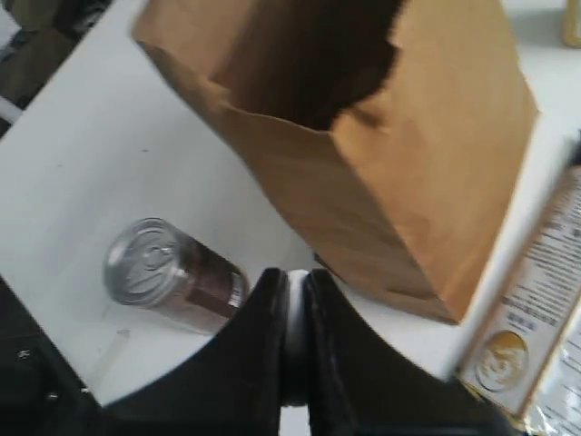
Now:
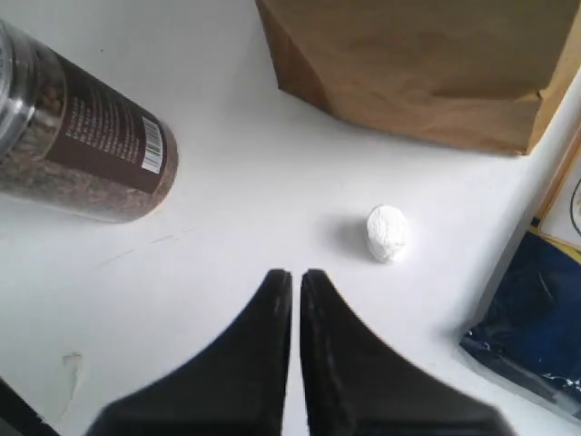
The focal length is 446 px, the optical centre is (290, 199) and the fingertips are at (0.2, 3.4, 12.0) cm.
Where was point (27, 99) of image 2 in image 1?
[184, 269]
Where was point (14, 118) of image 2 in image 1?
[177, 279]
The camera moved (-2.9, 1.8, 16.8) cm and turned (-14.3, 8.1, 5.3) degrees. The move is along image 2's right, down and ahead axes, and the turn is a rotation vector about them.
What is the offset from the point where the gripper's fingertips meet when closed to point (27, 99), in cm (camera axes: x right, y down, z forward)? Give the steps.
Same point in image 1: (184, 269)
Lens distortion: small
Corrected for the turn = (184, 269) rotated by (14.3, -8.1, -5.3) degrees = (118, 170)
Parallax in x = 118 - 27 = 91 px
Pixels from centre = 118 - 290 = -172 px
Depth = (focal length · move right - pixels from centre · move ahead) / parallax = (446 · (-2.9) - (-172) · 16.8) / 91 = (-1293.4 - (-2889.6)) / 91 = 1596.2 / 91 = 17.5 cm
Right of the camera ≈ -10.1 cm
Down from the camera ≈ -3.9 cm
From the fingertips = (right, down, depth) - fingertips = (-10.1, -3.9, 17.5) - (0.2, 3.4, 12.0) = (-10.3, -7.3, 5.5) cm
Between the fingers? no
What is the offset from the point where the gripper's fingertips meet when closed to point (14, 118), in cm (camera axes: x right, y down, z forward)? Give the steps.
Same point in image 1: (177, 279)
Lens distortion: small
Corrected for the turn = (177, 279) rotated by (14.3, -8.1, -5.3) degrees = (112, 181)
Parallax in x = 112 - 14 = 98 px
Pixels from centre = 112 - 290 = -178 px
Depth = (focal length · move right - pixels from centre · move ahead) / parallax = (446 · (-2.9) - (-178) · 16.8) / 98 = (-1293.4 - (-2990.4)) / 98 = 1697 / 98 = 17.3 cm
Right of the camera = (x - centre x) · depth / focal length = (14 - 290) · 17.3 / 446 = -10.7 cm
Down from the camera = (y - centre y) · depth / focal length = (118 - 199) · 17.3 / 446 = -3.1 cm
From the fingertips = (right, down, depth) - fingertips = (-10.7, -3.1, 17.3) - (0.2, 3.4, 12.0) = (-10.9, -6.5, 5.3) cm
Between the fingers? no
